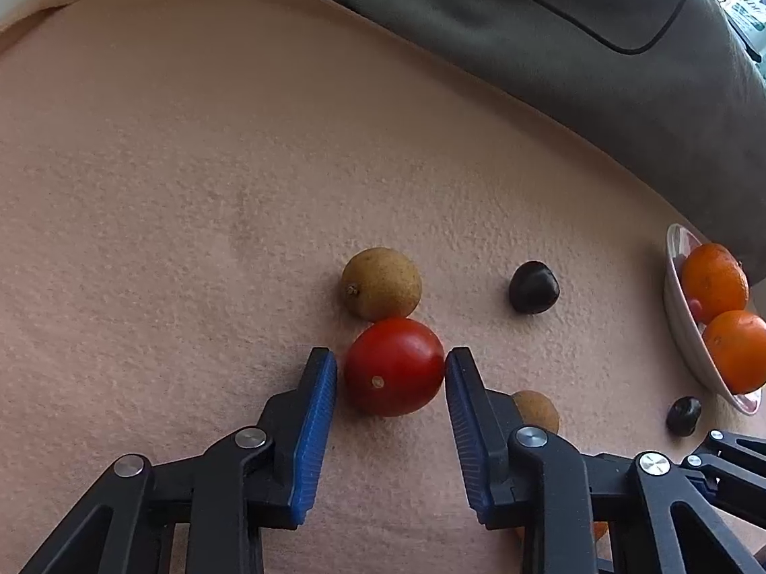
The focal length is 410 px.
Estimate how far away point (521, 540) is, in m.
0.117
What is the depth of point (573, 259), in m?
0.234
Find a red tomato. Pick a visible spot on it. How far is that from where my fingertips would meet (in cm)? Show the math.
Where the fingertips would meet: at (391, 361), depth ~ 13.1 cm
Red tomato: at (393, 371), depth ~ 11.4 cm
Ahead = object depth - fingertip depth = 11.4 - 13.1 = -1.7 cm
Right of the fingertips ~ 0.1 cm
Down from the fingertips ~ -0.1 cm
Total distance = sqrt(ahead**2 + right**2 + down**2) = sqrt((-1.7)**2 + 0.1**2 + (-0.1)**2) = 1.7 cm
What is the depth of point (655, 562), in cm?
4.3
